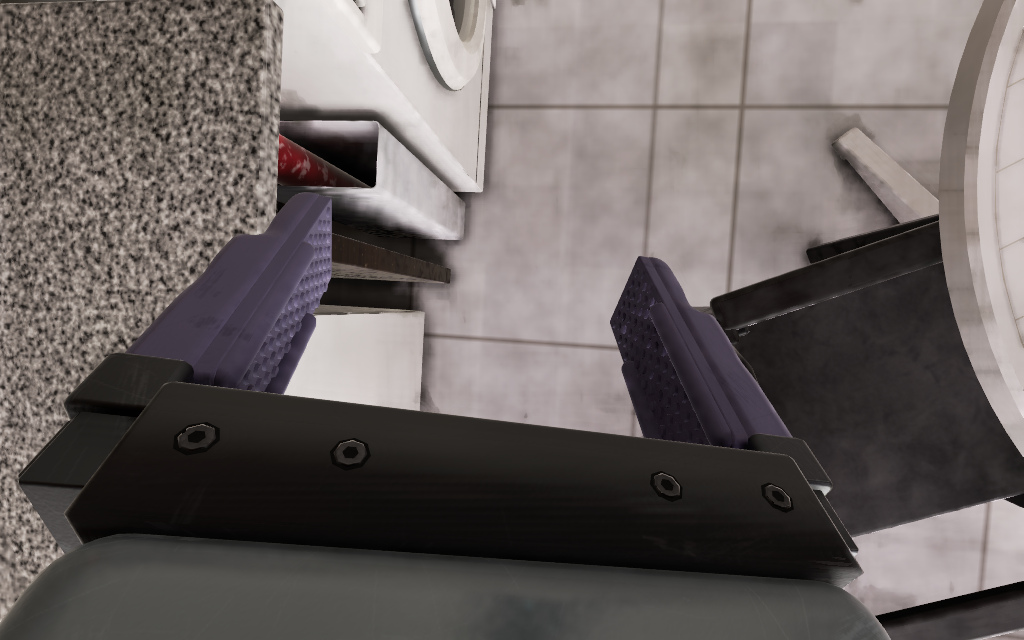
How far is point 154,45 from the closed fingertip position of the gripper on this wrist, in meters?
0.452

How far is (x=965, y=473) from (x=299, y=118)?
1182 millimetres

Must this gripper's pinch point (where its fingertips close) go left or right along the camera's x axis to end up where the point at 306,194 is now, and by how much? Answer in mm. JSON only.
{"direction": "left", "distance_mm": 49}

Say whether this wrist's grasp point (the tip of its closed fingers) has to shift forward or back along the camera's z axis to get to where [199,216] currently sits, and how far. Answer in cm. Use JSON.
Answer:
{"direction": "forward", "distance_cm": 25.4}

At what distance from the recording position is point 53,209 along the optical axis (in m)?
0.426

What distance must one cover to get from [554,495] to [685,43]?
135.1 cm

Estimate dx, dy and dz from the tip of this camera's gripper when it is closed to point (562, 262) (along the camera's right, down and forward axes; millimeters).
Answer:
(137, -129, 1045)

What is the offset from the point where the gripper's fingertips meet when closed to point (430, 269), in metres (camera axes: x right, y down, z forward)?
(-0.176, -0.097, 0.915)

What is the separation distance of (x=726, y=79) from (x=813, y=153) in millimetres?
270

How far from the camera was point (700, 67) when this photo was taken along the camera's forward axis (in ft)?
3.738

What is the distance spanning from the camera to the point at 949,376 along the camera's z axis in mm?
724

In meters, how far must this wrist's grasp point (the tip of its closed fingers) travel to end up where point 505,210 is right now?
1.094

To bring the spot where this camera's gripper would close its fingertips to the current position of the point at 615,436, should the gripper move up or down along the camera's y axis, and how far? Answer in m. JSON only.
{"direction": "down", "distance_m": 0.035}

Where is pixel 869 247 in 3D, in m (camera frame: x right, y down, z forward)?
(0.432, -0.088, 0.569)

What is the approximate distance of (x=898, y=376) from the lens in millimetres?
734

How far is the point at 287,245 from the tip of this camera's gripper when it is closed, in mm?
60

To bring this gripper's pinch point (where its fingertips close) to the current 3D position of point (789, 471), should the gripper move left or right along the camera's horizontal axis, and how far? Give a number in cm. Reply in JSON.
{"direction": "right", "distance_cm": 5.3}

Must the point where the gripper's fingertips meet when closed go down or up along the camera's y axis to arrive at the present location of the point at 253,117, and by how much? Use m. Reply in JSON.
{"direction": "up", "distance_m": 0.153}

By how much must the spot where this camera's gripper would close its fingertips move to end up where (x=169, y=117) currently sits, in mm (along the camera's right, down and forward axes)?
(-288, -158, 255)

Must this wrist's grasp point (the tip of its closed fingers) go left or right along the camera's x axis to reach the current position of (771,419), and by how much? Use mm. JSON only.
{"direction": "right", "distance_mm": 63}
